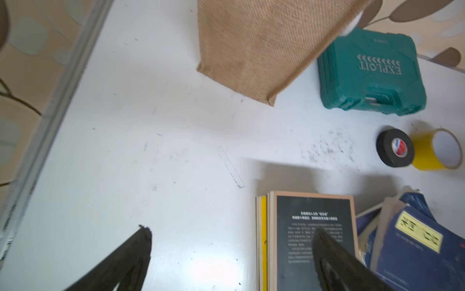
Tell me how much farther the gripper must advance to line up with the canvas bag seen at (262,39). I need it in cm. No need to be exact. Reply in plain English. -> The forward offset of the canvas bag seen at (262,39) from the gripper's fingertips along the tool axis is 20 cm.
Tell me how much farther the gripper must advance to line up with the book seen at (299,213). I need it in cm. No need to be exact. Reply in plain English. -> The forward offset of the book seen at (299,213) from the gripper's fingertips along the tool axis is 13 cm.
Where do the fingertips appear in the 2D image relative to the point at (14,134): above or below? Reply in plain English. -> In the 2D image, the fingertips are below the point at (14,134).
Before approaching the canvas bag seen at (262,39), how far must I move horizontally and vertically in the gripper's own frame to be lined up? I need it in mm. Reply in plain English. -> The alignment correction needed for the canvas bag seen at (262,39) in the gripper's own frame is 43 mm to the right and 109 mm up.
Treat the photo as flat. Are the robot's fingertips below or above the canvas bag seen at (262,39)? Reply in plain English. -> The robot's fingertips appear below the canvas bag seen at (262,39) in the photo.
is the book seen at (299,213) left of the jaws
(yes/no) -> No.
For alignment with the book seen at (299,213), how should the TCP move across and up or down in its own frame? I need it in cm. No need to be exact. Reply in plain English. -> The alignment correction needed for the book seen at (299,213) in the end effector's frame is 11 cm to the right and 13 cm down.
